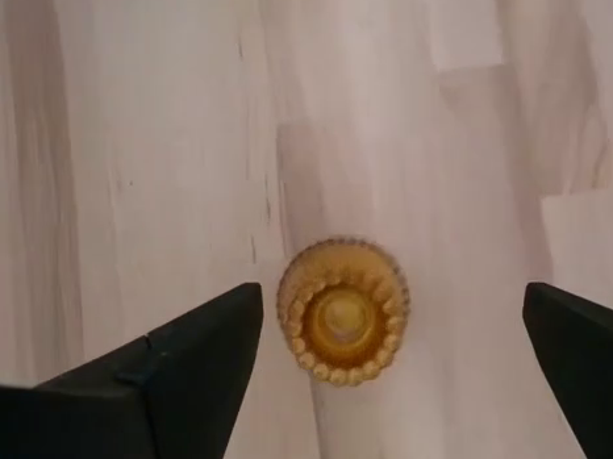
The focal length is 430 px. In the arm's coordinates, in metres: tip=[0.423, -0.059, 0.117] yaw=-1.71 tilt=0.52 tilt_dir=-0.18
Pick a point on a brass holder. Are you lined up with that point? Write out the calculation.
Brass holder: at (342, 299)
Going straight down, the gripper lands at: (388, 306)
Error right in the picture ~ -0.014 m
Error up in the picture ~ 0.002 m
Picture right, in the arm's axes = (cos(yaw), sin(yaw)) = (cos(-1.71), sin(-1.71)) = (-0.139, -0.990)
Picture up, in the arm's axes = (-sin(yaw), cos(yaw)) = (0.990, -0.139)
Move = error right * picture right + error up * picture up = -0.014 * (-0.139, -0.990) + 0.002 * (0.990, -0.139) = (0.004, 0.014) m
New position = tip + move = (0.423, -0.059) + (0.004, 0.014) = (0.427, -0.045) m
Distance to move = sqrt(0.004**2 + 0.014**2) = 0.015 m
Lined up (within 0.02 m)? 0.015 < 0.02, so yes
